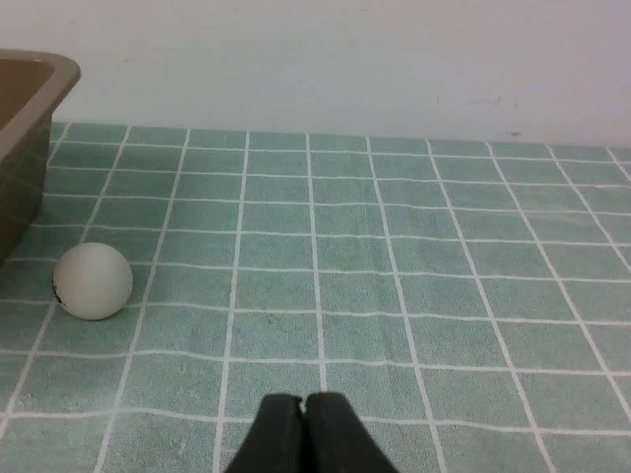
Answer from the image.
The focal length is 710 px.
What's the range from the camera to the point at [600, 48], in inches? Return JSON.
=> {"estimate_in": 22.5}
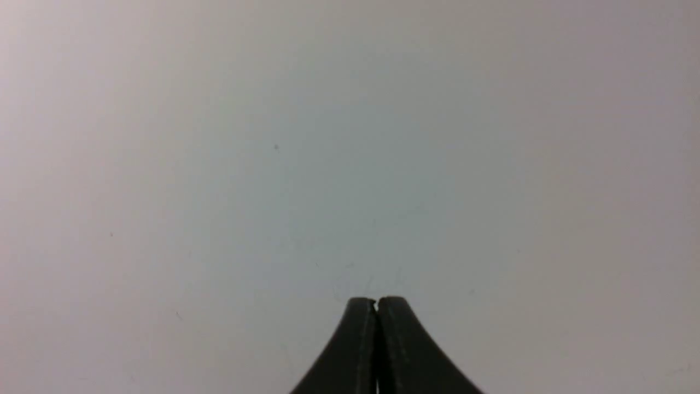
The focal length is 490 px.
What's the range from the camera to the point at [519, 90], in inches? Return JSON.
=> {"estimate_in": 21.5}
